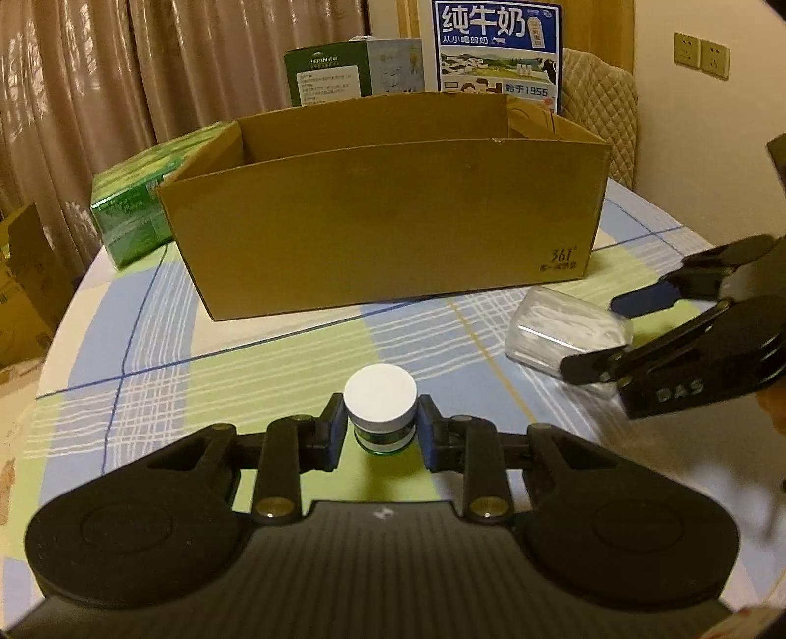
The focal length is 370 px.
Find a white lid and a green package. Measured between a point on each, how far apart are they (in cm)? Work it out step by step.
White lid: at (381, 406), depth ≈ 14.0 cm
Green package: at (133, 212), depth ≈ 36.0 cm
Gap in the image plane ≈ 34.3 cm
Depth gap = 36.0 - 14.0 = 22.0 cm
Distance = √(gap in the image plane² + depth gap²) = √(34.3² + 22.0²) = 40.7 cm
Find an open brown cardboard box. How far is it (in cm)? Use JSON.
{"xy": [383, 217], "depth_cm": 24.4}
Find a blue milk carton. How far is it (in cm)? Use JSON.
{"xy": [496, 54], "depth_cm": 49.4}
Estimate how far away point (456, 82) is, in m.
0.556
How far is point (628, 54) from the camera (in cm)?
63.1
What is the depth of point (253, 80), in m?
1.111
